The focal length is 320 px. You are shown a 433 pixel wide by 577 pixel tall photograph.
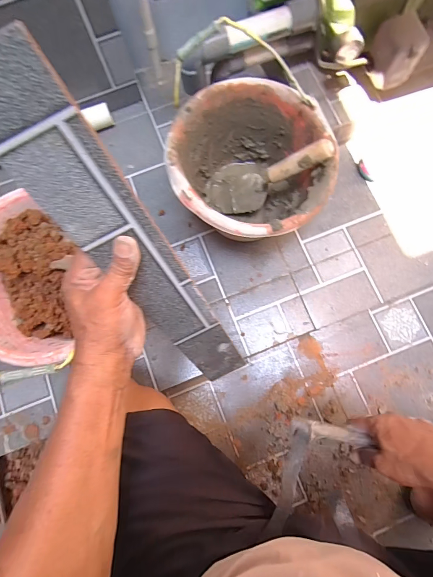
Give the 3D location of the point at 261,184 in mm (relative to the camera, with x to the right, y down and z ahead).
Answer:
(90, -211, 646)

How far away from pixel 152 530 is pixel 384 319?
62.0cm

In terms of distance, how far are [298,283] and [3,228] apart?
1.867 ft

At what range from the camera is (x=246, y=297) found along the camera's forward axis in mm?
684

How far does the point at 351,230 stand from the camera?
2.285ft

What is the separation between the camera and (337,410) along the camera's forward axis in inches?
27.53

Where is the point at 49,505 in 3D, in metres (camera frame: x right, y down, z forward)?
(-0.139, 0.180, 0.266)

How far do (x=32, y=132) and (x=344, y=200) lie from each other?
0.658 m

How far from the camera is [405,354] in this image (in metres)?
0.717

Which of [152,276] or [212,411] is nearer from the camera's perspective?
[152,276]

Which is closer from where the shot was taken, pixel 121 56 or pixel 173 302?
pixel 173 302

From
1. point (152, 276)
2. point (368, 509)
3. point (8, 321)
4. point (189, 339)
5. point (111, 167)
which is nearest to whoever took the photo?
point (111, 167)

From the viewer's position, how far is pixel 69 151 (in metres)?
0.241

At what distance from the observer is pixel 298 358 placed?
72.8cm

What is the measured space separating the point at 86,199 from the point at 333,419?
66.6 cm

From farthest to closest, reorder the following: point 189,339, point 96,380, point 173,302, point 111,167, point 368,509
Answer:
point 368,509
point 189,339
point 173,302
point 96,380
point 111,167

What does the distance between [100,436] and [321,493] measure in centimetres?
57.7

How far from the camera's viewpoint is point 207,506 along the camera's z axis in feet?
1.375

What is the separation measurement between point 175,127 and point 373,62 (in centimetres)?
40.4

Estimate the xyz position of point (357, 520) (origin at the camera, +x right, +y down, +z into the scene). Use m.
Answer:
(0.289, 0.477, 0.656)

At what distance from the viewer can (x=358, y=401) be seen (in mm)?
704

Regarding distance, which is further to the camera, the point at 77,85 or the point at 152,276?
the point at 77,85

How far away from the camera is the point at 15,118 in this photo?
21.8 cm
